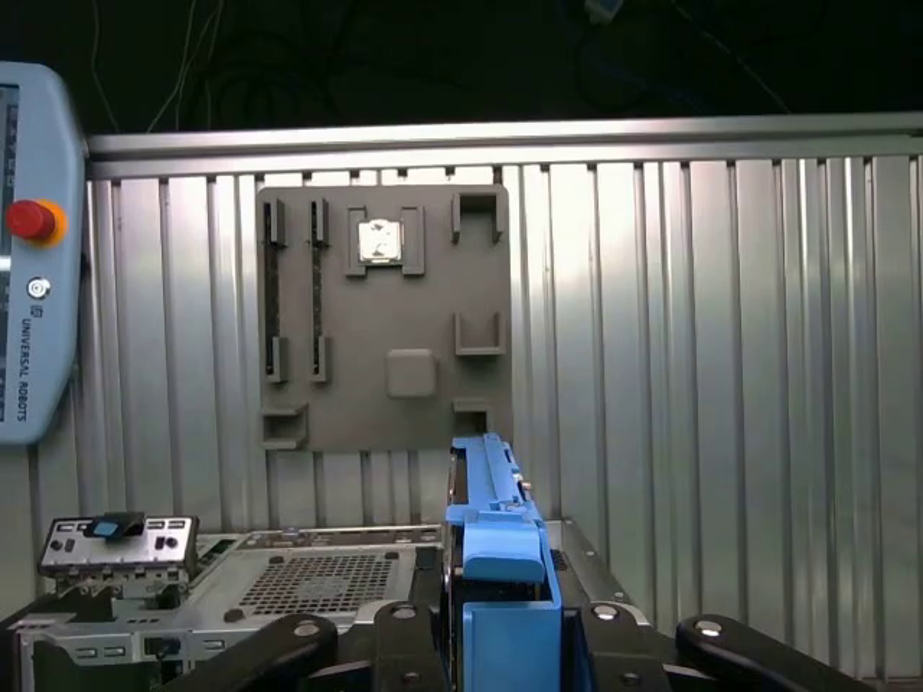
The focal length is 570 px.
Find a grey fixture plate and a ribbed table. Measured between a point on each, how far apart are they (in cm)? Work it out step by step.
Grey fixture plate: pixel (382, 325), depth ≈ 46.9 cm
Ribbed table: pixel (721, 362), depth ≈ 48.6 cm
Offset in the image plane ≈ 28.9 cm
Depth offset = 48.6 − 46.9 = 1.7 cm
Straight-line distance = √(offset in the image plane² + depth offset²) = √(28.9² + 1.7²) = 28.9 cm
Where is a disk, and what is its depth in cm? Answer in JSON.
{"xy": [498, 541], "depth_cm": 13.2}
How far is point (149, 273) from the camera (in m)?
0.475
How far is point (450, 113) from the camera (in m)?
1.315
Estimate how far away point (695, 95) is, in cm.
132.4
